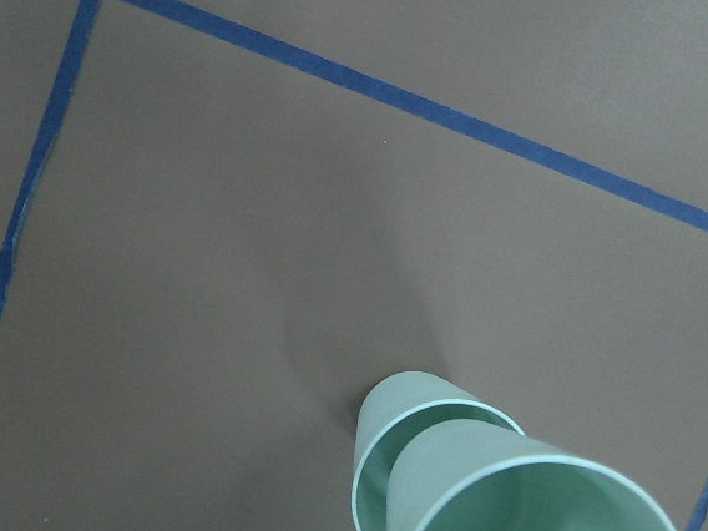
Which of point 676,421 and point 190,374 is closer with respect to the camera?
point 190,374

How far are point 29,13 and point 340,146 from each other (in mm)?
159

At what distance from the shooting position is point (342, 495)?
309 millimetres

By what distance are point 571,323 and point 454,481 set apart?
0.545 ft

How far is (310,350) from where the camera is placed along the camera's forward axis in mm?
300

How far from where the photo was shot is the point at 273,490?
30.6 cm

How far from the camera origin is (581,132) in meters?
0.30

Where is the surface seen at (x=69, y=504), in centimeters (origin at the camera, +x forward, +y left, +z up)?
(29.7, 14.8, -12.4)

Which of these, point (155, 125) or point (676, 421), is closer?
point (155, 125)

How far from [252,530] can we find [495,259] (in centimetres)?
19.4

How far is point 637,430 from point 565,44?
212 millimetres

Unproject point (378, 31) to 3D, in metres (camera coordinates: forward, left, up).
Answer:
(0.288, -0.012, 0.115)

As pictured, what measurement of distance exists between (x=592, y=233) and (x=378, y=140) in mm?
124

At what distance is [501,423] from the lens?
0.872 feet

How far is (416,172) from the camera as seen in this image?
0.30 meters

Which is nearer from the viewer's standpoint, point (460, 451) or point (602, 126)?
point (460, 451)

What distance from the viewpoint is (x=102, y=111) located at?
0.924 ft

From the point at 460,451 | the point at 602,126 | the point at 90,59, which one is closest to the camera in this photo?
the point at 460,451

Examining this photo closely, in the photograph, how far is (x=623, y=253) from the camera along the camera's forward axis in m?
0.31

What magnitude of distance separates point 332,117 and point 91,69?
0.385 ft

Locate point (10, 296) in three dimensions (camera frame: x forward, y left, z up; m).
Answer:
(0.286, 0.170, -0.015)

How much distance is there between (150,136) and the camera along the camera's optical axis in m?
0.28

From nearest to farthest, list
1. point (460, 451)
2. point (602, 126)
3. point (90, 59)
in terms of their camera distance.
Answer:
1. point (460, 451)
2. point (90, 59)
3. point (602, 126)
